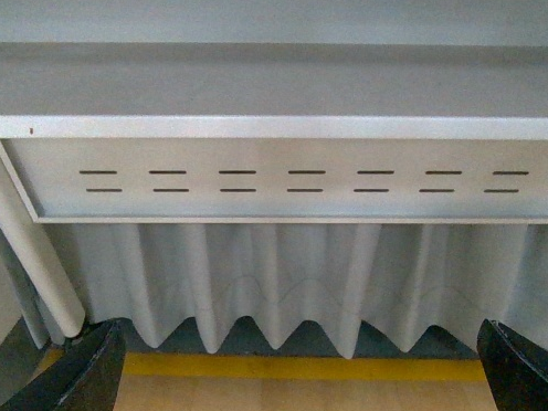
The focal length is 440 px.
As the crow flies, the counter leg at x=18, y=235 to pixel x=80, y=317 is 0.183 meters.
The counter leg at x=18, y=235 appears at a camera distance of 0.555 meters.
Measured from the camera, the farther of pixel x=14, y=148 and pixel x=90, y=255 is pixel x=90, y=255.
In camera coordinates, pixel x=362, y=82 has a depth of 0.457 meters.
